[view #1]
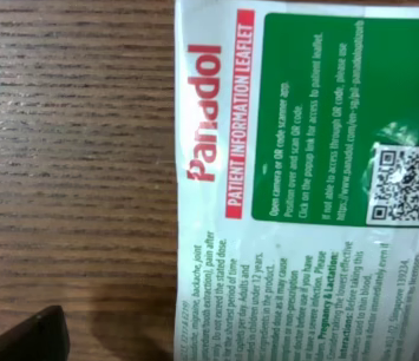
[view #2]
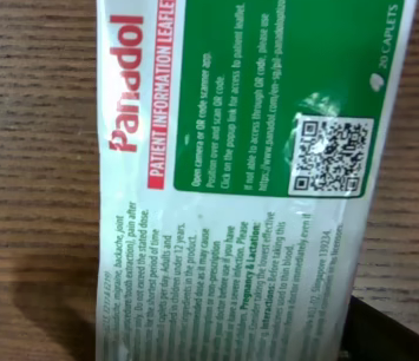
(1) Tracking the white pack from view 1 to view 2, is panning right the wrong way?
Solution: yes
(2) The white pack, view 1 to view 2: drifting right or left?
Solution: left
